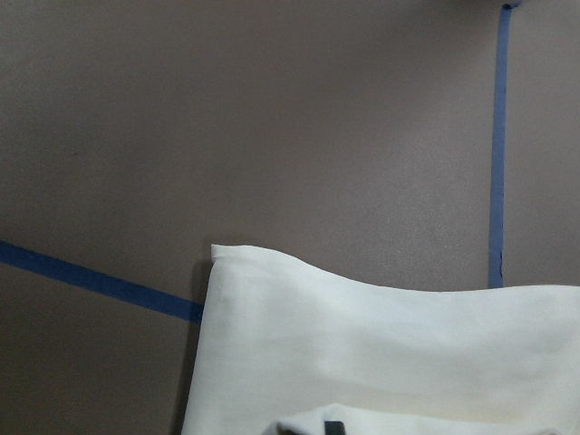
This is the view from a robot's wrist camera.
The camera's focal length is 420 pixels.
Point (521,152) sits 315 millimetres from the camera.
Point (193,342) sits 213 millimetres from the camera.
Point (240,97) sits 282 millimetres from the camera.
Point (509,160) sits 309 millimetres from the camera.
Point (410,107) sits 310 millimetres from the camera.
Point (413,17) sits 353 millimetres from the camera.
